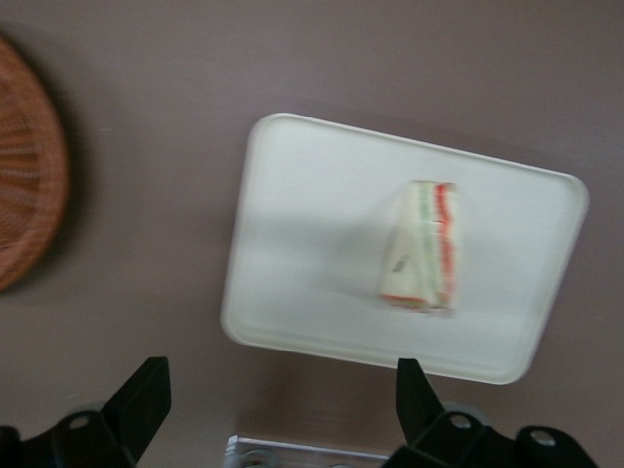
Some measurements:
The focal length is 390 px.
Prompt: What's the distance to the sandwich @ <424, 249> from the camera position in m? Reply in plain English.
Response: 0.438m, roughly.

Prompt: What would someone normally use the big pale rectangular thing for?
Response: Holding or carrying items

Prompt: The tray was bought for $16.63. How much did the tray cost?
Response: The tray cost $16.63.

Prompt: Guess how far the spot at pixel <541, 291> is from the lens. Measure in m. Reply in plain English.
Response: About 0.455m.

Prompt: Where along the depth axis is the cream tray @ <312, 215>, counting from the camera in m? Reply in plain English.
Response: Roughly 0.429m from the viewpoint.

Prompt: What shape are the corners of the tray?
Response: Rounded

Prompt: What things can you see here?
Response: A pale tray holding a small striped wedge-shaped item, part of a brown wicker object, a clear piece at the bottom edge, and black gripper fingers.

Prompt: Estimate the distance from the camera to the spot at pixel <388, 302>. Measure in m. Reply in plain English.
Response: Roughly 0.453m from the viewpoint.

